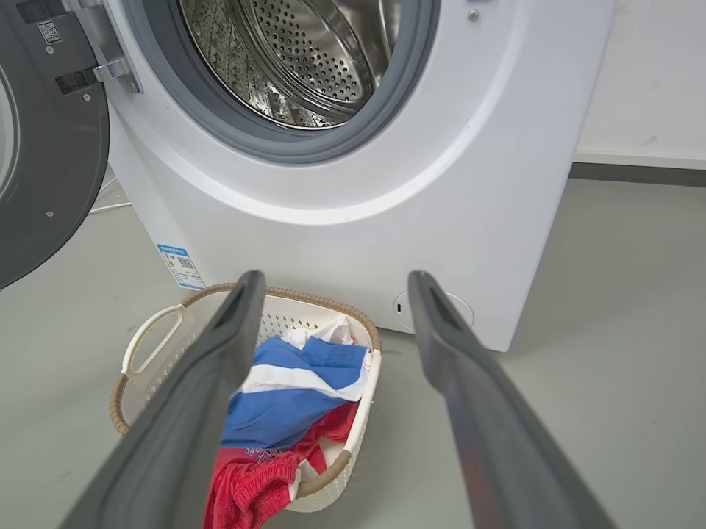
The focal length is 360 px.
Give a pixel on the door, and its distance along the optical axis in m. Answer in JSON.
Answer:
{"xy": [54, 170], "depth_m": 0.405}

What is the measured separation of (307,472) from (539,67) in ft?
1.33

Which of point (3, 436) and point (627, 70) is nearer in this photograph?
point (3, 436)

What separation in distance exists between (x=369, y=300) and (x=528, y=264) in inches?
8.94

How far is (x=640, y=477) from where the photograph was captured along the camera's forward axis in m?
0.44

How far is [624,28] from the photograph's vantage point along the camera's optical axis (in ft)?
2.35

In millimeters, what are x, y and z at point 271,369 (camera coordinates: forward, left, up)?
(449, 102, -131)

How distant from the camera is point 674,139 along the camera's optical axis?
2.686 feet

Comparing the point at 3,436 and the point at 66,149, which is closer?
the point at 66,149

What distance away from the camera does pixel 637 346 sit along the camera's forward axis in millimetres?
577

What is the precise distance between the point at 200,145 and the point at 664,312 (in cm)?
77.3

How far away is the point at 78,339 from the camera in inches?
26.65

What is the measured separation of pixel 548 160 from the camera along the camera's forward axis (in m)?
0.34

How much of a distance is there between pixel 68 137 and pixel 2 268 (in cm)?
18.6

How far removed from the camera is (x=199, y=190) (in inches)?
19.91

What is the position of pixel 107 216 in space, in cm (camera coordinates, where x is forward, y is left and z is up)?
(102.9, 73.1, 14.4)

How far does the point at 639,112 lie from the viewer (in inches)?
31.75

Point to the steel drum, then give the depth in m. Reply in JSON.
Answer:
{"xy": [302, 58], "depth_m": 0.708}

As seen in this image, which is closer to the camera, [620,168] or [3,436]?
[3,436]
